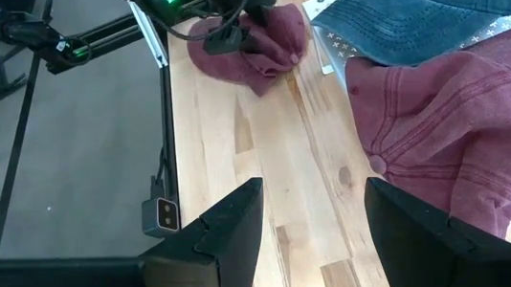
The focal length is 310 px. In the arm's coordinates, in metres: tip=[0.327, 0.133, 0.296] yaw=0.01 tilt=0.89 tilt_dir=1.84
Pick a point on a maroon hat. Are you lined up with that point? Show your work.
Maroon hat: at (473, 118)
Spot straight below the gripper: (376, 266)
Offset right in the image ≈ 0.088 m
Offset up in the image ≈ 0.076 m
Image right, in the arm's axes = (cos(yaw), sin(yaw)) = (cos(0.01), sin(0.01)) = (1.000, 0.010)
Image up, in the arm's axes = (-sin(yaw), cos(yaw)) = (-0.010, 1.000)
Move = offset right × image right + offset up × image up = 0.088 × (1.000, 0.010) + 0.076 × (-0.010, 1.000) = (0.087, 0.077) m
New position = tip + move = (0.327, 0.133) + (0.087, 0.077) = (0.414, 0.210) m
Distance to move = √(0.087² + 0.077²) = 0.116 m
Lined up (within 0.02 m)? 0.116 ≥ 0.02, so no
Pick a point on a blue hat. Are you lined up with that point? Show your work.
Blue hat: at (418, 6)
Spot straight below the gripper: (376, 266)
Offset right in the image ≈ 0.076 m
Offset up in the image ≈ 0.200 m
Image right, in the arm's axes = (cos(yaw), sin(yaw)) = (cos(0.01), sin(0.01)) = (1.000, 0.010)
Image up, in the arm's axes = (-sin(yaw), cos(yaw)) = (-0.010, 1.000)
Move = offset right × image right + offset up × image up = 0.076 × (1.000, 0.010) + 0.200 × (-0.010, 1.000) = (0.074, 0.201) m
New position = tip + move = (0.327, 0.133) + (0.074, 0.201) = (0.401, 0.334) m
Distance to move = √(0.074² + 0.201²) = 0.214 m
Lined up (within 0.02 m)? 0.214 ≥ 0.02, so no
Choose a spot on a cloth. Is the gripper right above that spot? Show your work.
Cloth: at (252, 69)
Spot straight below the gripper: (376, 266)
Offset right in the image ≈ -0.150 m
Offset up in the image ≈ 0.289 m
Image right, in the arm's axes = (cos(yaw), sin(yaw)) = (cos(0.01), sin(0.01)) = (1.000, 0.010)
Image up, in the arm's axes = (-sin(yaw), cos(yaw)) = (-0.010, 1.000)
Move = offset right × image right + offset up × image up = -0.150 × (1.000, 0.010) + 0.289 × (-0.010, 1.000) = (-0.153, 0.287) m
New position = tip + move = (0.327, 0.133) + (-0.153, 0.287) = (0.174, 0.420) m
Distance to move = √((-0.153)² + 0.287²) = 0.325 m
Lined up (within 0.02 m)? 0.325 ≥ 0.02, so no
